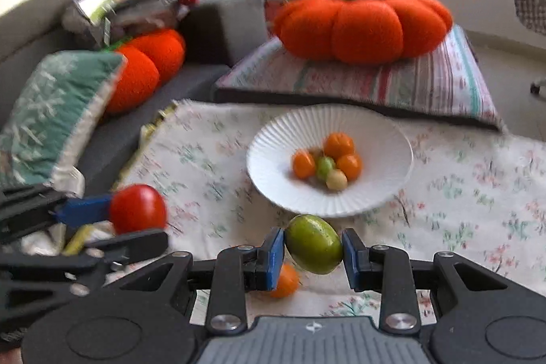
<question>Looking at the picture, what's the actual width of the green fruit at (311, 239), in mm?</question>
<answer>30</answer>
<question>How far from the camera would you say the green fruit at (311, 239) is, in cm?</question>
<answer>13.1</answer>
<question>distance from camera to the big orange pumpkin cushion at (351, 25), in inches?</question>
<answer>17.6</answer>
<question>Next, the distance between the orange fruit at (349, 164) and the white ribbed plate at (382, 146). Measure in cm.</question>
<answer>5.9</answer>
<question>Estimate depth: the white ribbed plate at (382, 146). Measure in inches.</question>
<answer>15.7</answer>
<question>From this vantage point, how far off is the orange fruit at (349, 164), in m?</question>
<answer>0.376</answer>
